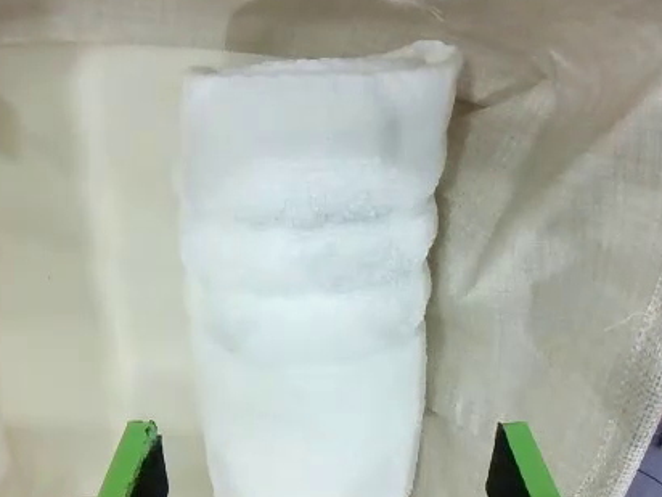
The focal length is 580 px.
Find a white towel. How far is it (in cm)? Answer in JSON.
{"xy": [312, 160], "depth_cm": 13.5}
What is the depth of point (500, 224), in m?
0.171
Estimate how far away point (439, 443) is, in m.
0.222
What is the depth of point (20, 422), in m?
0.234
